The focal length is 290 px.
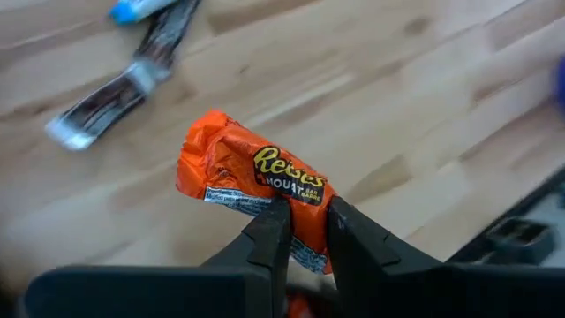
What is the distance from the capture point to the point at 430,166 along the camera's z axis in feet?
1.069

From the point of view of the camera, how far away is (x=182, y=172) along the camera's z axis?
10.4 cm

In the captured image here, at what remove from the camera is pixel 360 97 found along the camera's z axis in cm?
30.2

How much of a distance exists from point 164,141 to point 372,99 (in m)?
0.213

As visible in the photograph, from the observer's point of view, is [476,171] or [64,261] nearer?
[64,261]

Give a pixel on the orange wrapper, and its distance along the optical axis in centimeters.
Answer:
(300, 231), 9.7 centimeters

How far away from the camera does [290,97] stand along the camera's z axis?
0.278 meters

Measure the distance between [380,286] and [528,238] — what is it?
0.338 m

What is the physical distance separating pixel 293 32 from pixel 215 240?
21.1cm

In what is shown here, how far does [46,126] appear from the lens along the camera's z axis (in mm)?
215

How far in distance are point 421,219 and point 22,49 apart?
1.297 feet

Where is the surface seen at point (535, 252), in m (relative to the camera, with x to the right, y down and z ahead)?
(0.255, 0.092, 0.287)

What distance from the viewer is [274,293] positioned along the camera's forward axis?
5.6 centimetres

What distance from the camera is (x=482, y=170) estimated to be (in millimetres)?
351

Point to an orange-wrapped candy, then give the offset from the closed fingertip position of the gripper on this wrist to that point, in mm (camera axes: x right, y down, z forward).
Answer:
(252, 177), offset (-22, -13, -7)

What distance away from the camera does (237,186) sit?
0.104 m

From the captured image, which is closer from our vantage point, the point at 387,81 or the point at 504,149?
the point at 387,81

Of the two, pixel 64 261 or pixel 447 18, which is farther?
pixel 447 18

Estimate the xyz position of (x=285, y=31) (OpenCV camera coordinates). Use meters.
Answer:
(0.001, -0.127, 0.280)
